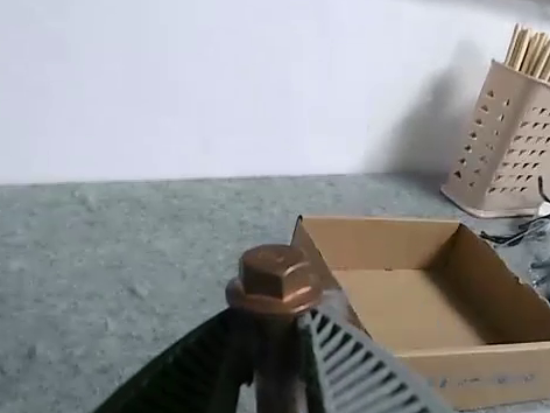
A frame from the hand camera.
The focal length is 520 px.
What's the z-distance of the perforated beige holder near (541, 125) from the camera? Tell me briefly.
Close to 56 centimeters.
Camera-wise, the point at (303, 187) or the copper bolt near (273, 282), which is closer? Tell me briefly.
The copper bolt near (273, 282) sits closer.
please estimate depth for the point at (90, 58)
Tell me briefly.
Maybe 42 centimeters.
